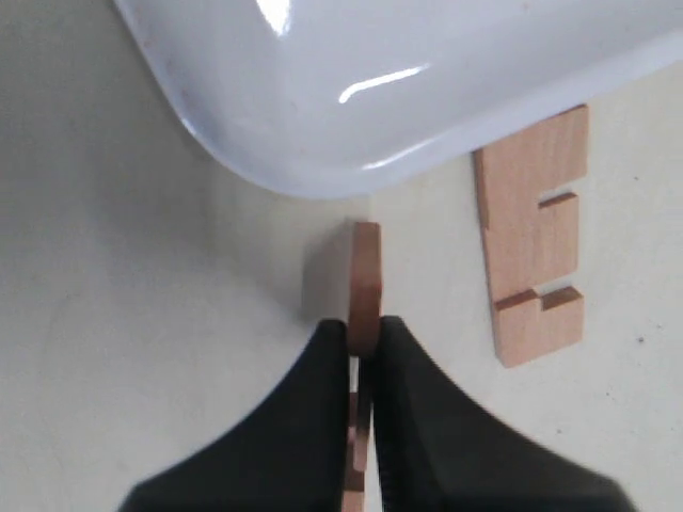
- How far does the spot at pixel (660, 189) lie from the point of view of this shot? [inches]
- Around 5.6 in.
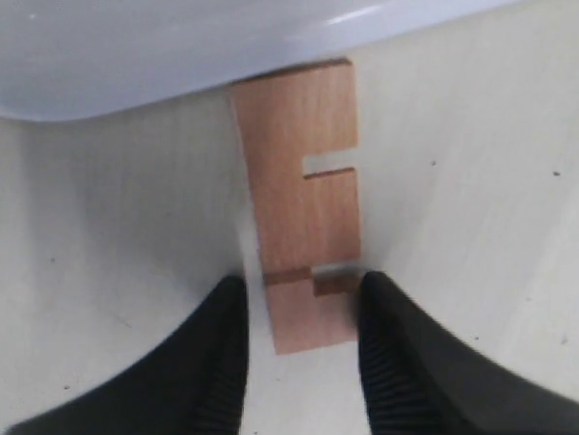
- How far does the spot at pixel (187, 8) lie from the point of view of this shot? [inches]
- Around 3.3 in.
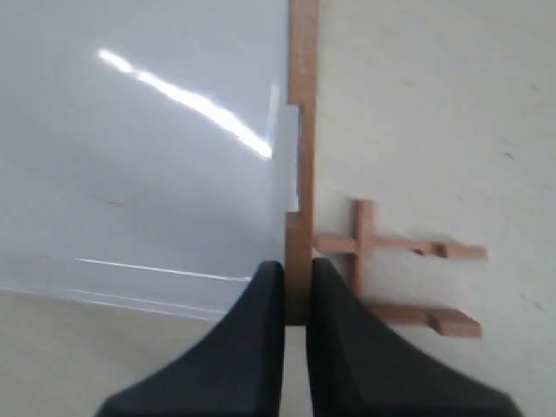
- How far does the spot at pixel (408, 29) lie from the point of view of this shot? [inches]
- Around 8.2 in.
